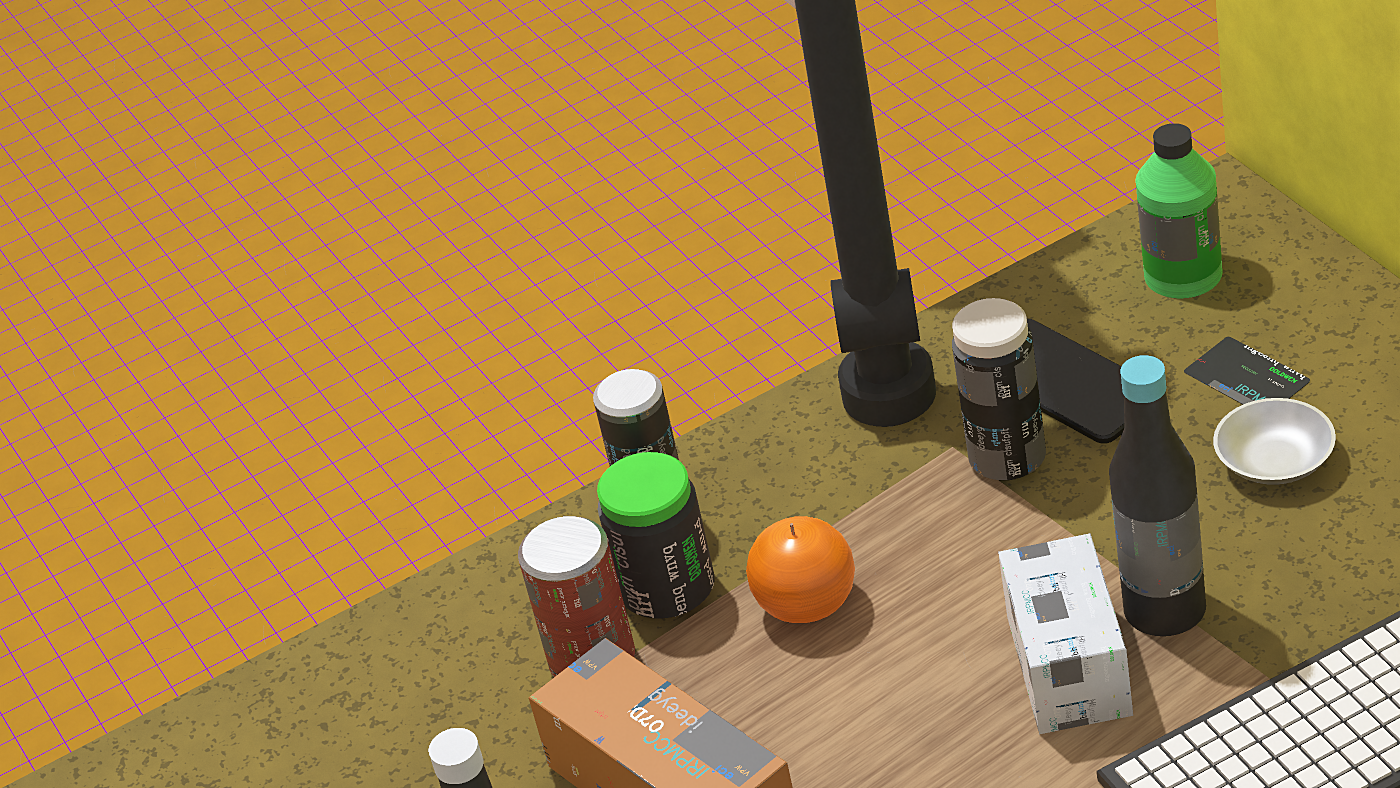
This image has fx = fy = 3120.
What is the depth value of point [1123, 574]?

2.24 m

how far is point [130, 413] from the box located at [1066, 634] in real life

2.17 m

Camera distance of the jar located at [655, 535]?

2.29 m

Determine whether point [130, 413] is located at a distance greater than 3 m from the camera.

Yes

